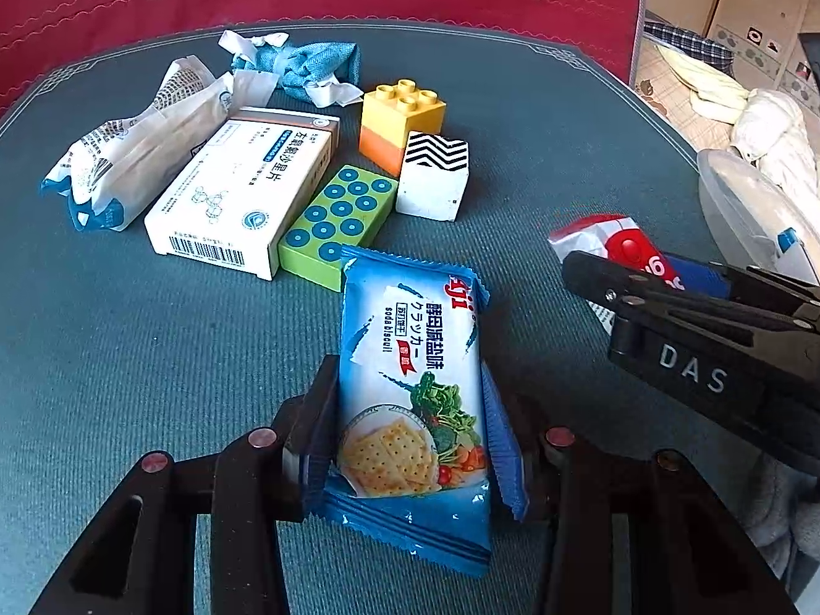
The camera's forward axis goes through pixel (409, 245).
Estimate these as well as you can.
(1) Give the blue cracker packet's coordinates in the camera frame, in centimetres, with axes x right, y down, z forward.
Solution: (-0.1, 5.7, 8.9)
